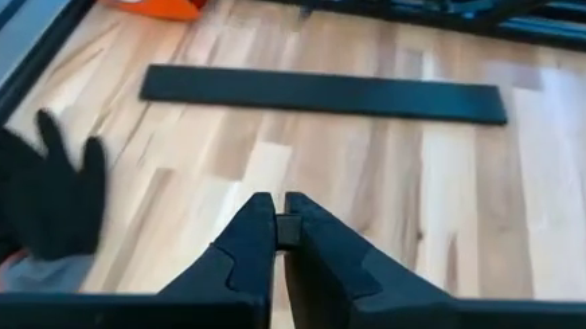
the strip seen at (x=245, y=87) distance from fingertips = 394 mm
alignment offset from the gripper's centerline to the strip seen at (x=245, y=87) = left: 5 mm and down: 59 mm
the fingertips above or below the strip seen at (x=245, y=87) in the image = below
